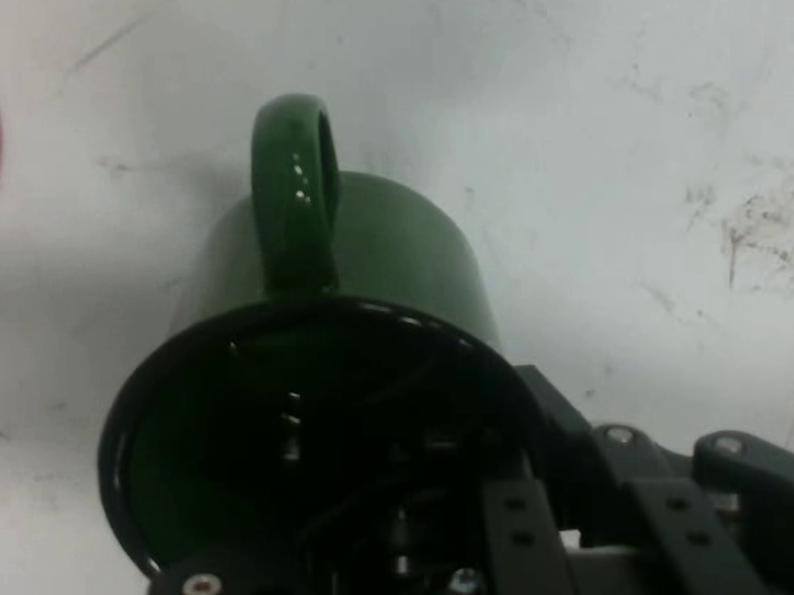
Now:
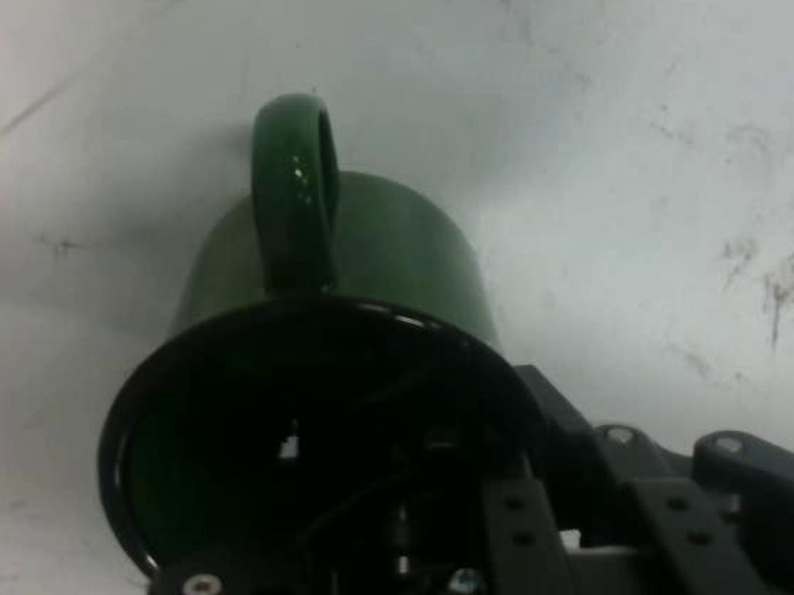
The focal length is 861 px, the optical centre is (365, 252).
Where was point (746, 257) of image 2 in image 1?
[705, 203]
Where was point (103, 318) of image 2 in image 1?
[148, 236]
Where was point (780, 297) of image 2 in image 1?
[736, 240]
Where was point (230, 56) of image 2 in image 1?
[272, 7]
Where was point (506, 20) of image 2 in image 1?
out of view
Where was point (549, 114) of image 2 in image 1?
[538, 68]
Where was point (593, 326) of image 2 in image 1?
[572, 261]
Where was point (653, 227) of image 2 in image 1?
[625, 172]
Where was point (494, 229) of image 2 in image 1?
[489, 168]
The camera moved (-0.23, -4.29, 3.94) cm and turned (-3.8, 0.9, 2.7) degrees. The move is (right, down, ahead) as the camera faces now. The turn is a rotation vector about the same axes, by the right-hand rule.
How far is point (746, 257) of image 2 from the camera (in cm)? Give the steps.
Same point in image 1: (705, 203)
Lens distortion: small
Corrected for the turn = (705, 203) rotated by (3.8, -0.9, -2.7) degrees = (688, 130)
Disparity in y = 130 − 257 = -127 px
Pixels from centre = 130 − 252 = -122 px
Depth = (focal length × move down − pixels from centre × move ahead) / disparity = (861 × (-4.29) − (-122) × 3.94) / (-127) = (-3693.69 − (-480.68)) / (-127) = -3213.01 / (-127) = 25.3 cm
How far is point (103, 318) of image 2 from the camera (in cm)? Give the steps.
Same point in image 1: (148, 236)
Lens distortion: small
Corrected for the turn = (148, 236) rotated by (3.8, -0.9, -2.7) degrees = (131, 189)
Disparity in y = 189 − 318 = -129 px
Pixels from centre = 189 − 252 = -63 px
Depth = (focal length × move down − pixels from centre × move ahead) / disparity = (861 × (-4.29) − (-63) × 3.94) / (-129) = (-3693.69 − (-248.22)) / (-129) = -3445.47 / (-129) = 26.7 cm
